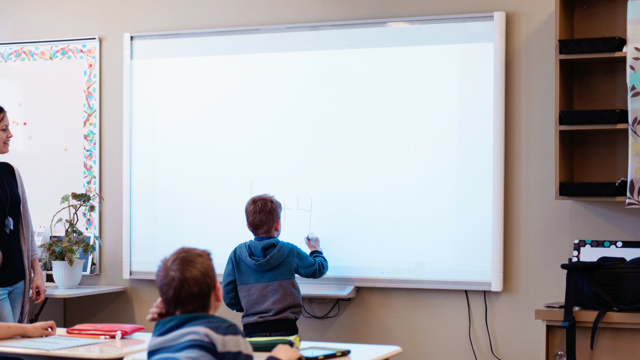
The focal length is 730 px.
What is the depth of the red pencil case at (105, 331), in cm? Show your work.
Endpoints: (66, 329), (144, 329)
Physical size: about 27.7 cm
Size in the image = 144 - 66 = 78 px
Distance = focal length * physical size / size in the image = 730 * 27.7 / 78 = 259.2 cm
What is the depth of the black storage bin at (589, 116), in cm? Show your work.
Endpoints: (558, 118), (627, 116)
Physical size: about 28.8 cm
Size in the image = sqrt((627 - 558)^2 + (118 - 116)^2) = 69 px
Distance = focal length * physical size / size in the image = 730 * 28.8 / 69 = 304.7 cm
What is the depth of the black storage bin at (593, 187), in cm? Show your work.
Endpoints: (559, 188), (626, 187)
Physical size: about 28.4 cm
Size in the image = sqrt((626 - 559)^2 + (188 - 187)^2) = 67 px
Distance = focal length * physical size / size in the image = 730 * 28.4 / 67 = 309.4 cm
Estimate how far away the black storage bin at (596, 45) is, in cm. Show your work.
Endpoints: (558, 47), (626, 43)
Physical size: about 28.0 cm
Size in the image = sqrt((626 - 558)^2 + (47 - 43)^2) = 68 px
Distance = focal length * physical size / size in the image = 730 * 28.0 / 68 = 300.6 cm
